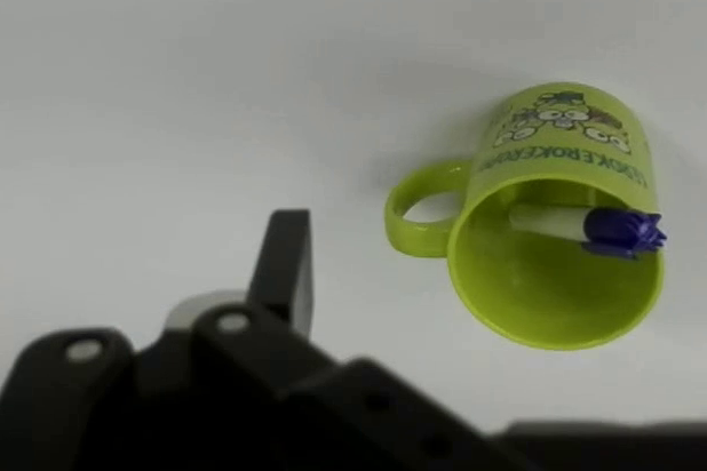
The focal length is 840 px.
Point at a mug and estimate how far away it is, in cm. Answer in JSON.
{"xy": [564, 159], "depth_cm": 33.3}
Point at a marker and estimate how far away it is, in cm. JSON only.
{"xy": [620, 232], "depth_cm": 31.3}
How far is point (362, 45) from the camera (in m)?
0.421
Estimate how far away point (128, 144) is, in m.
0.483
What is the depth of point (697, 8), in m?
0.375
